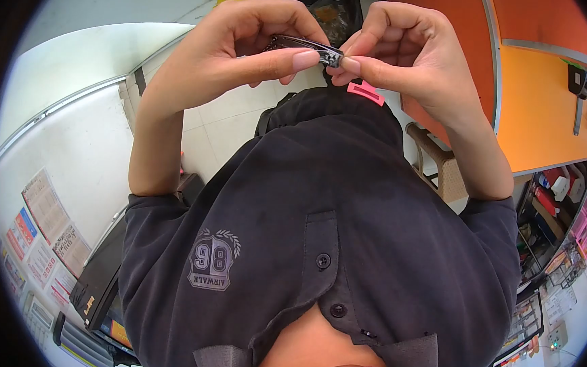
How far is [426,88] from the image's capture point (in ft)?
0.309

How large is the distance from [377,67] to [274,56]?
58mm

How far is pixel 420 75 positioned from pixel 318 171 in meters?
0.128

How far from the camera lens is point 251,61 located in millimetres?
95

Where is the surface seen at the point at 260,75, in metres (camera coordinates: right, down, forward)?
(-0.019, -0.058, 0.101)

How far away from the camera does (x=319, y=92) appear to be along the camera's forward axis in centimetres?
34.0

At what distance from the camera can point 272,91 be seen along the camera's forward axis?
1227mm

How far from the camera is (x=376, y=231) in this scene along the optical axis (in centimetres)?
15.5

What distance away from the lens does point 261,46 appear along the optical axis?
124 mm

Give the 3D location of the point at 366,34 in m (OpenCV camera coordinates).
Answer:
(0.042, -0.091, 0.097)

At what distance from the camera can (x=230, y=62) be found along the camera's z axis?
96 mm

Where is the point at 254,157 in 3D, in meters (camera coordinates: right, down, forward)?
(-0.043, -0.028, 0.227)

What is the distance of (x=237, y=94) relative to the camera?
124.4cm

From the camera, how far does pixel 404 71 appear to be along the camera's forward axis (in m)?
0.094
